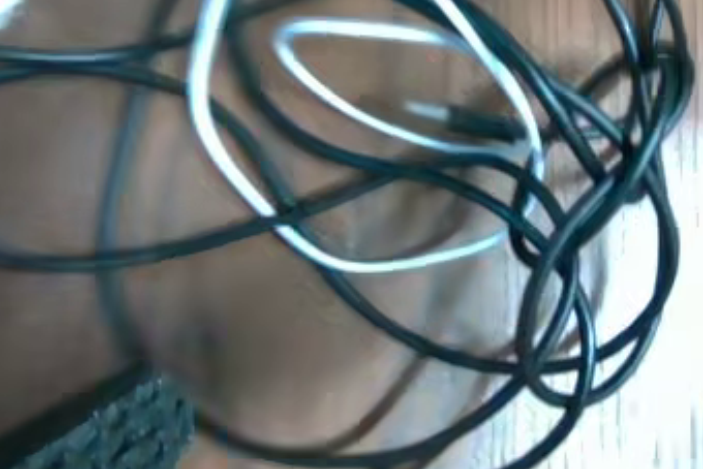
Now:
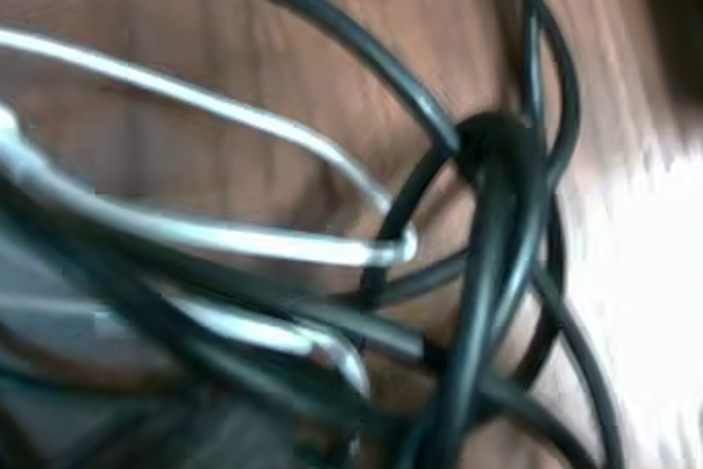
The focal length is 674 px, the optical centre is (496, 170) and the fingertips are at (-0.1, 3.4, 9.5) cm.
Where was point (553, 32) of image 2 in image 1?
[674, 16]
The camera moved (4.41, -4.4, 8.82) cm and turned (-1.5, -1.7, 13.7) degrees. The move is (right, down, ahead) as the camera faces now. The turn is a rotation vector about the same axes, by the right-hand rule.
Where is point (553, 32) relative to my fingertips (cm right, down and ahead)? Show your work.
Match in image 1: (674, 16)
Lens distortion: small
With the camera's turn undone = (674, 16) rotated by (1.5, 1.7, -13.7) degrees = (652, -45)
Parallax in x = 652 - 553 = 99 px
Pixels from centre = 652 - 496 = 156 px
Depth = (focal length · move right - pixels from centre · move ahead) / parallax = (674 · 4.41 - 156 · 8.82) / 99 = (2972.34 - 1375.92) / 99 = 1596.42 / 99 = 16.1 cm
Right of the camera = (x - centre x) · depth / focal length = (553 - 496) · 16.1 / 674 = 1.4 cm
Down from the camera = (y - centre y) · depth / focal length = (32 - 170) · 16.1 / 674 = -3.3 cm
Offset = (right, down, depth) - fingertips = (1.4, -3.3, 16.1) - (-0.1, 3.4, 9.5) = (1.5, -6.7, 6.6) cm
Would the fingertips close on that exact spot? no
